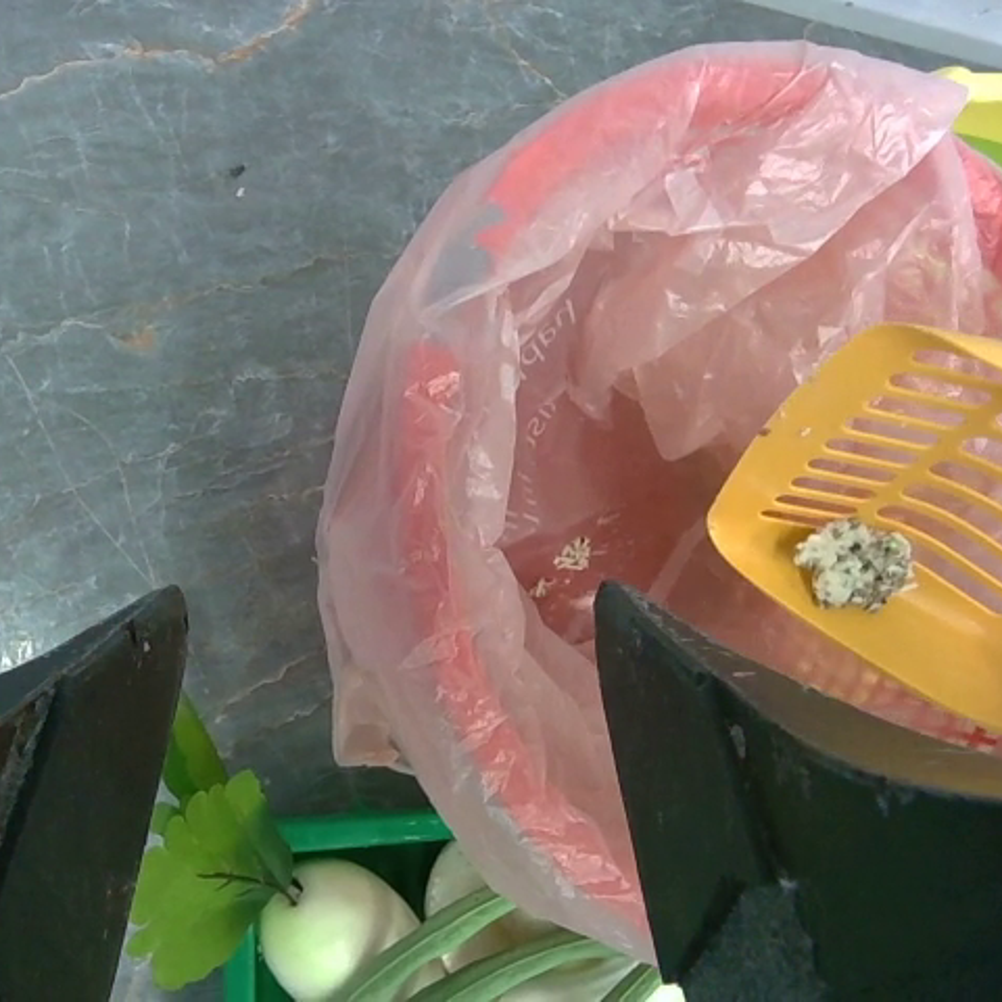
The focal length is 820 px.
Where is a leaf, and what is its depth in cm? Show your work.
Position in the image: (222, 865)
Endpoints: (140, 957), (267, 805)
Apparent size = √((267 - 140)² + (957 - 805)²) = 198 px
Actual size ≈ 6.4 cm
Depth = focal length × actual size / apparent size = 820 × 6.4 / 198 = 26.5 cm
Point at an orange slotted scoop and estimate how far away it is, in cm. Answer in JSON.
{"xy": [917, 433], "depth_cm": 19.6}
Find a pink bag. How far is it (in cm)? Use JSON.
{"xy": [616, 293], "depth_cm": 27.9}
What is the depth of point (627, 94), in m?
0.215
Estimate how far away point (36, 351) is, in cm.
37.3
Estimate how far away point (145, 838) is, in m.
0.126
